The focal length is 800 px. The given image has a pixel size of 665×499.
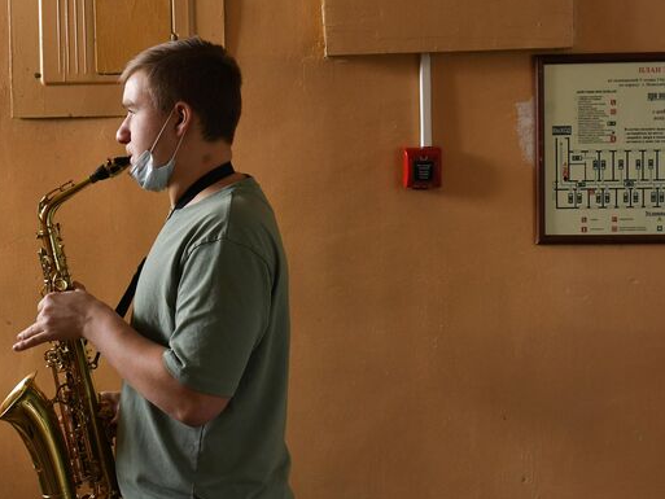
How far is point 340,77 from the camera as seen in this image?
205cm

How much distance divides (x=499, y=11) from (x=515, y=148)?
346mm

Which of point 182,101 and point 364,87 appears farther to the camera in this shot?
point 364,87

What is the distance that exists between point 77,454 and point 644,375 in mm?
1419

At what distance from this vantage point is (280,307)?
140 centimetres

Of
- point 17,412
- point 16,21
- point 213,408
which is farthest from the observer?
point 16,21

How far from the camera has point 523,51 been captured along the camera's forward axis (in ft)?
6.74

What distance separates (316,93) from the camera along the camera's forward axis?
2047mm

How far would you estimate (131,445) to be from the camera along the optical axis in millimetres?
1403

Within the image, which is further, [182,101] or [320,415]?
[320,415]

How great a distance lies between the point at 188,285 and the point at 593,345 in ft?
4.05

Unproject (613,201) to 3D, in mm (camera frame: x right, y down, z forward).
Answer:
(721, -123, 2071)

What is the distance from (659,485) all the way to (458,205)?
895 mm

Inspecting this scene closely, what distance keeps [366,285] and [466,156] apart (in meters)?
0.42

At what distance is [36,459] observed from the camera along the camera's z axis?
1.68m

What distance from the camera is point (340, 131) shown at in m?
2.05

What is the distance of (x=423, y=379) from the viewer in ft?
6.79

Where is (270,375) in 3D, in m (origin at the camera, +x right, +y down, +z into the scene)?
(-0.11, 0.22, 1.40)

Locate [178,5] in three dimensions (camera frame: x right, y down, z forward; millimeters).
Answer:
(-395, -624, 2021)

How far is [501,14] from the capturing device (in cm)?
201

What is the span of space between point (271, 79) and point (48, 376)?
0.96 meters

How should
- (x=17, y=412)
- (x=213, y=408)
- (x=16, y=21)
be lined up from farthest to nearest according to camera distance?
1. (x=16, y=21)
2. (x=17, y=412)
3. (x=213, y=408)

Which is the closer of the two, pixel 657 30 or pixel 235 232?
pixel 235 232
